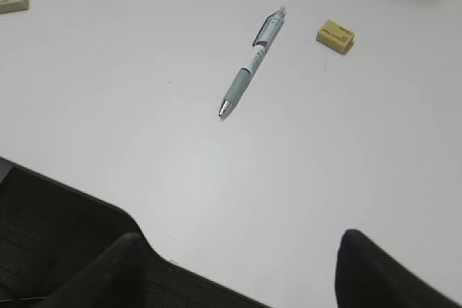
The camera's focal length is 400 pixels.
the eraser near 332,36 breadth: 2.3cm.
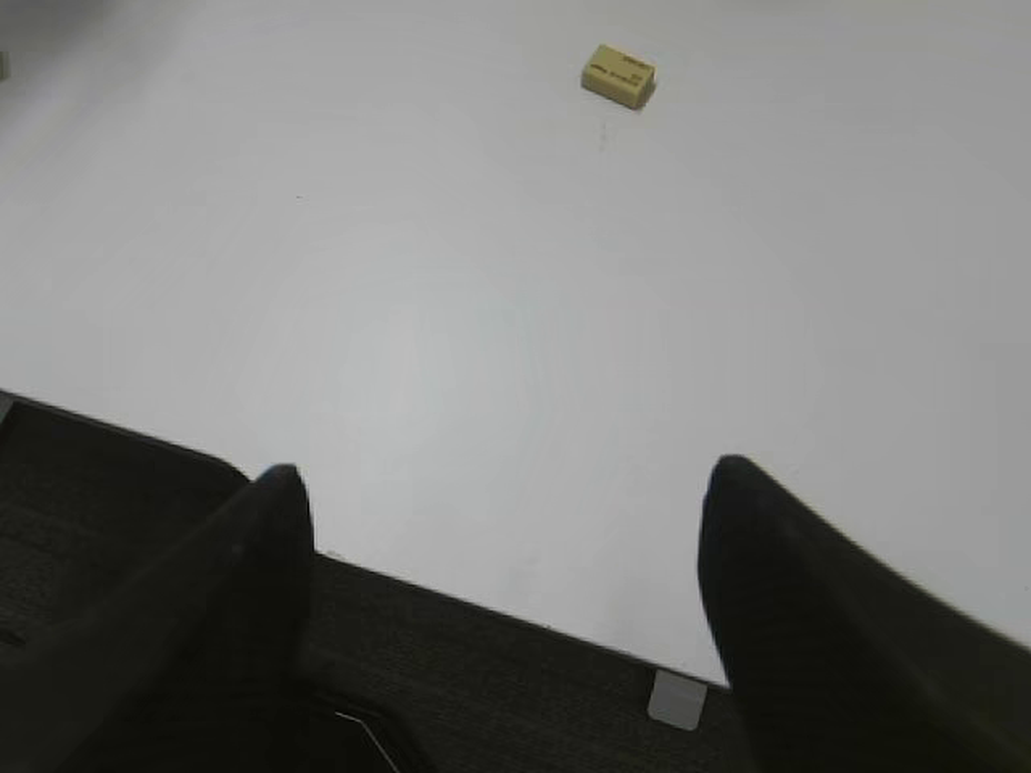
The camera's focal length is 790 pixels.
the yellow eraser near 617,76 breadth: 2.1cm.
